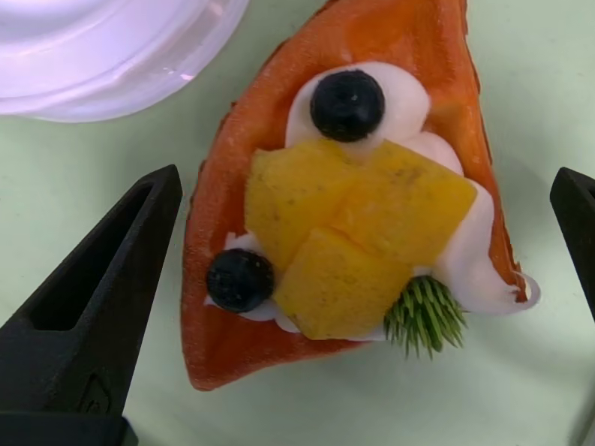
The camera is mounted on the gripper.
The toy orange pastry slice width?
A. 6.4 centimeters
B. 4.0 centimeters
A.
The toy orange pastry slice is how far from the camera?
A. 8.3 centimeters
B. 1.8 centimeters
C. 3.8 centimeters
A.
